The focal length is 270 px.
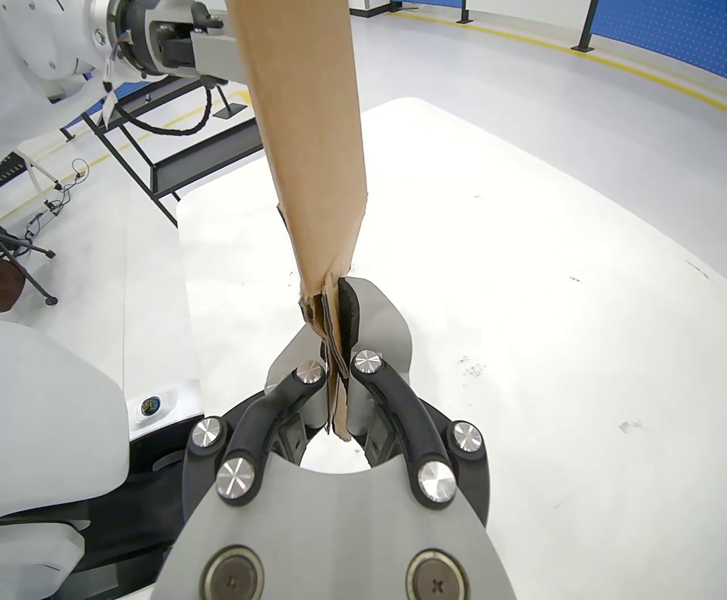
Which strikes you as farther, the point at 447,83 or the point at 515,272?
the point at 447,83

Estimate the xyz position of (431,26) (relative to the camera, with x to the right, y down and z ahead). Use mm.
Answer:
(965, -2918, 2716)

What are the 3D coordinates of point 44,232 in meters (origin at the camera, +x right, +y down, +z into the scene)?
(-2.244, -0.474, 1.945)

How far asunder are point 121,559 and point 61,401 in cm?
53.2

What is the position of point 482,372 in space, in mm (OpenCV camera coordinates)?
(140, 80, 271)

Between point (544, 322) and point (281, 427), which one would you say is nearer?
point (281, 427)

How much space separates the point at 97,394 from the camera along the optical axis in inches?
12.19

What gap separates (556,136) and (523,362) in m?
1.776

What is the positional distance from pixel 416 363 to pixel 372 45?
3.669m

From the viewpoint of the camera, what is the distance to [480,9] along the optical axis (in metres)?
2.383

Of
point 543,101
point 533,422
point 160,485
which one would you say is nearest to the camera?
point 533,422

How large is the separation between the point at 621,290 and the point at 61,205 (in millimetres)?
3230

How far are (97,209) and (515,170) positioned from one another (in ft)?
8.412

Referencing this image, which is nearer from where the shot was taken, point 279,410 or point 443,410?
point 279,410

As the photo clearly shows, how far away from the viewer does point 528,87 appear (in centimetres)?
169.5

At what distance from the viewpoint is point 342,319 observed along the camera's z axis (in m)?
0.110

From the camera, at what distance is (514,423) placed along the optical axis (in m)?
0.241

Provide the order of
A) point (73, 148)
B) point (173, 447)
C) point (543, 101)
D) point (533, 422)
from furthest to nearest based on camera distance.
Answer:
point (73, 148) > point (543, 101) > point (173, 447) > point (533, 422)

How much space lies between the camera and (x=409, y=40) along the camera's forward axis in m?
2.594

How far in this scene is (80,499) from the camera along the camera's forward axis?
243 millimetres

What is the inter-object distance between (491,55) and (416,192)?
8.802 feet

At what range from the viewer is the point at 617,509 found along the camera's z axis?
188 mm

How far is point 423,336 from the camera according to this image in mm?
306
